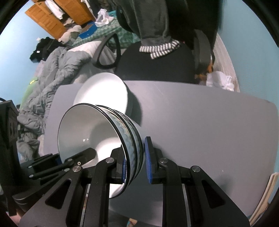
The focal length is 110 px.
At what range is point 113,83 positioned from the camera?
25.8 cm

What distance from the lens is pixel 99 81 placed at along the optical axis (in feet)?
0.89

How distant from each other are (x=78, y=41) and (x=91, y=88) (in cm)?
158.8

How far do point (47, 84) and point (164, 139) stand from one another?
46.33 inches

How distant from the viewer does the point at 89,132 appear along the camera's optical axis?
141 mm

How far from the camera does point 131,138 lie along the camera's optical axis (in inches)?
3.80

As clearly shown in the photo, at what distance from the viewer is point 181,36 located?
491 millimetres

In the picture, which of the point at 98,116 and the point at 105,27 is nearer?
the point at 98,116

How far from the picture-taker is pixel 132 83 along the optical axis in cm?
28.1

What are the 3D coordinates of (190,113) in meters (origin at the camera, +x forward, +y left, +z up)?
(0.214, -0.120, 0.000)

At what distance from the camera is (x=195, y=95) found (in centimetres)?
21.9

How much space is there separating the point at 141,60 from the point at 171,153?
1.759 feet

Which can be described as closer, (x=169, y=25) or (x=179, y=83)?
(x=179, y=83)

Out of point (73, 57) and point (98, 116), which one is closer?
point (98, 116)

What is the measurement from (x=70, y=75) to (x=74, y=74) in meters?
0.04

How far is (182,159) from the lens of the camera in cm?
19.5

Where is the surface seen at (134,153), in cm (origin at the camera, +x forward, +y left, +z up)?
(9.3, 0.1, -3.6)
